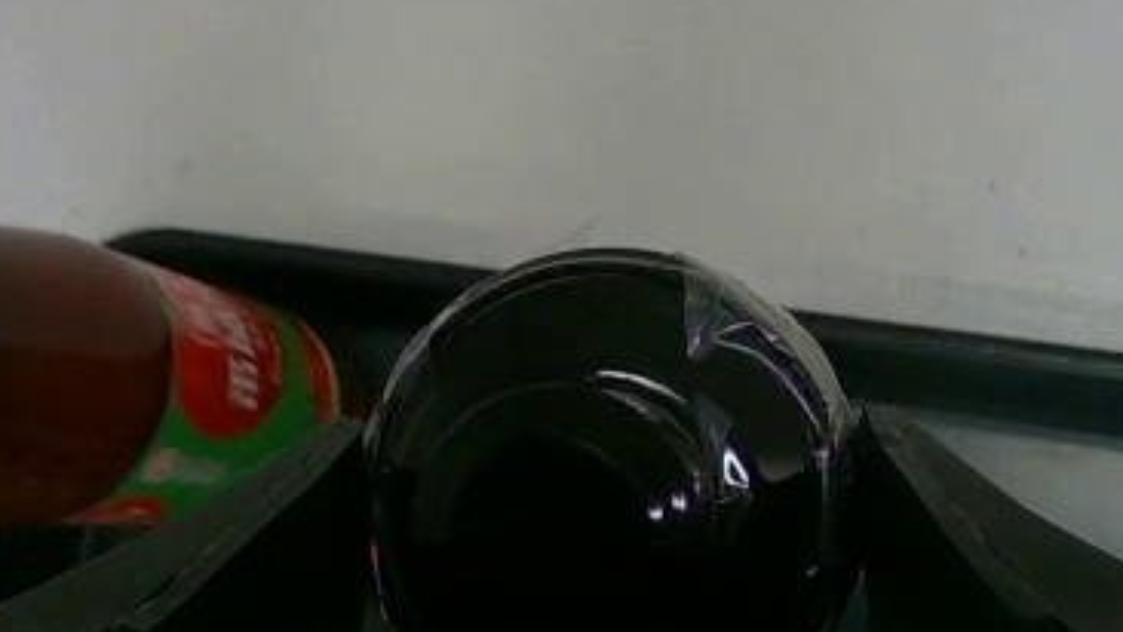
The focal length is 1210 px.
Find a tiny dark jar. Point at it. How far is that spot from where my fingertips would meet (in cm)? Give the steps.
Where the fingertips would meet: pixel (615, 443), depth ≈ 14.9 cm
Tiny dark jar: pixel (612, 550), depth ≈ 13.0 cm
Ahead = object depth − fingertip depth = 13.0 − 14.9 = -1.9 cm
Right of the fingertips ≈ 0.0 cm
Down from the fingertips ≈ 0.9 cm
Total distance = √(ahead² + right² + down²) = √((-1.9)² + 0.0² + 0.9²) = 2.1 cm
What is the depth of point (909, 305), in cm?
27.5
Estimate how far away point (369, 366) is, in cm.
29.8
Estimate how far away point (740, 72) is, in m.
0.29
